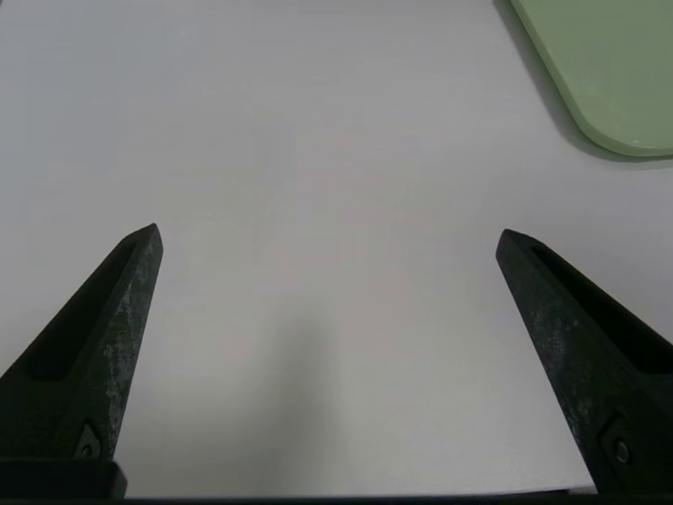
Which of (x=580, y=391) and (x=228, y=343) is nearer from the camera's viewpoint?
(x=580, y=391)

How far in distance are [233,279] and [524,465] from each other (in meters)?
0.161

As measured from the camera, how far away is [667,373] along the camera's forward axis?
8.0 centimetres

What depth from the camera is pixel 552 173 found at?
28.1cm

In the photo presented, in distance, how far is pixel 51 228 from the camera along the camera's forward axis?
9.88 inches

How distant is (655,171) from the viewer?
284mm

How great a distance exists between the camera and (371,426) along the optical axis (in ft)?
0.673

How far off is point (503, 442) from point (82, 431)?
184mm

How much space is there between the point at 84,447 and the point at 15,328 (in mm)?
196

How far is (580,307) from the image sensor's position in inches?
3.74

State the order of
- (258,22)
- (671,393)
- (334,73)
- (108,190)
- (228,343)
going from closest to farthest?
(671,393) < (228,343) < (108,190) < (334,73) < (258,22)

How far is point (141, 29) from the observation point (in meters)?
0.348

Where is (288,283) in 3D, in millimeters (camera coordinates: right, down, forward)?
(-26, 16, 239)

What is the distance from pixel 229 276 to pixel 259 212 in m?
0.044

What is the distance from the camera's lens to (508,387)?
21.6 cm

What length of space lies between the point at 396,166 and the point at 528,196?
0.078 m

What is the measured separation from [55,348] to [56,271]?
0.627ft

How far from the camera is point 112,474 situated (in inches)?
2.21

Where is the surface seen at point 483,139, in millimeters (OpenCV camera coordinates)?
(92, -71, 294)

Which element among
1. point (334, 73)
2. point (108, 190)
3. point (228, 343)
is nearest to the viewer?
point (228, 343)

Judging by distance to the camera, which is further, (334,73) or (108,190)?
(334,73)

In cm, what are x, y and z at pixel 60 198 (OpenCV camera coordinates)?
(-16.9, -3.3, 26.2)
